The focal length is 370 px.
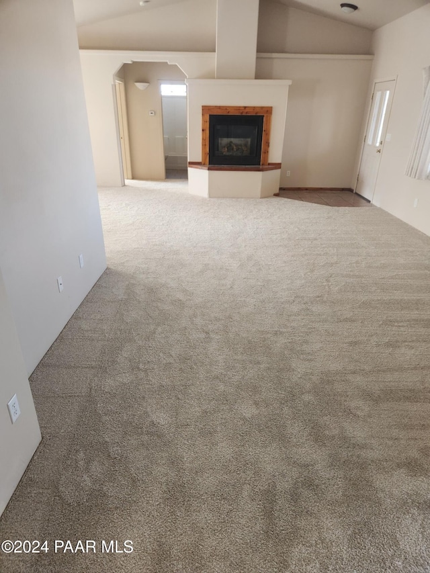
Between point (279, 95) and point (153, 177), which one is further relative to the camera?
point (153, 177)

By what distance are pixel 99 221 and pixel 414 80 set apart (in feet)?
16.0

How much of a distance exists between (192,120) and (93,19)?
2.31 metres

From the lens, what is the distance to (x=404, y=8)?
516cm

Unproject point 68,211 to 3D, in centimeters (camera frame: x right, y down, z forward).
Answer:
(-112, -58, 283)

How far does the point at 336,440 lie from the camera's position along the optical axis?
188cm

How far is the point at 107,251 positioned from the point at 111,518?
316 cm

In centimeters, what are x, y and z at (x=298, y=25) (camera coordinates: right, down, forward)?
(149, -465, 657)

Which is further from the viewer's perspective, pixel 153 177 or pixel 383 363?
pixel 153 177

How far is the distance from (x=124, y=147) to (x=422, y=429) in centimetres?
778

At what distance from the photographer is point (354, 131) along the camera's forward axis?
719cm

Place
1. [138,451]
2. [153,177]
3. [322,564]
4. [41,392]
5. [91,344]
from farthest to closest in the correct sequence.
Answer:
[153,177]
[91,344]
[41,392]
[138,451]
[322,564]

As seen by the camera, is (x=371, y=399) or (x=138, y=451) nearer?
(x=138, y=451)

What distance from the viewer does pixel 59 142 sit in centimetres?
265

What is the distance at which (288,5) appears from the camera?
638 centimetres

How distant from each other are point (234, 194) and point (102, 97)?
3036 millimetres

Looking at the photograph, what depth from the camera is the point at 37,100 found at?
7.63ft

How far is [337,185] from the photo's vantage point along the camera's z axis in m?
7.64

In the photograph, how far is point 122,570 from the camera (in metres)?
1.34

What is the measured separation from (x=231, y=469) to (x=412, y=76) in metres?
5.96

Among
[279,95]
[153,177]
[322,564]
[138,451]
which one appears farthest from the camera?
[153,177]

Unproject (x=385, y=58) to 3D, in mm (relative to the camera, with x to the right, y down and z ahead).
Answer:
(2831, -3785, 6133)

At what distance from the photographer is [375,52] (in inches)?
256
